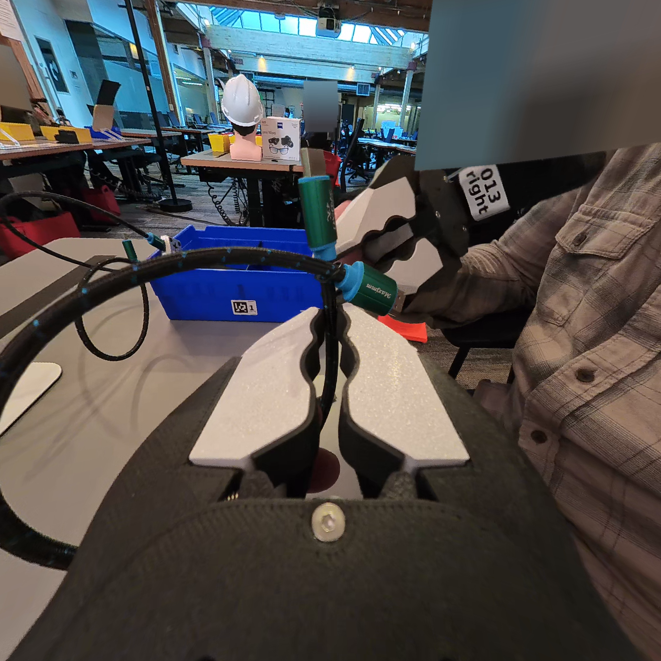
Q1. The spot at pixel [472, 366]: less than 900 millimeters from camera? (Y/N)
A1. N

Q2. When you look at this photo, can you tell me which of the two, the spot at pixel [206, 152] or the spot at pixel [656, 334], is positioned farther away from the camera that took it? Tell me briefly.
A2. I'd go with the spot at pixel [206, 152].

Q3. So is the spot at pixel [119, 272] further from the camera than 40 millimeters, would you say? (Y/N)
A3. Y

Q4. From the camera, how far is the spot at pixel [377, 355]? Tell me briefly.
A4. Close to 94 millimeters.

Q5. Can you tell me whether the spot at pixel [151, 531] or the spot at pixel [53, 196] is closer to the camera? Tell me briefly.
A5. The spot at pixel [151, 531] is the nearer one.

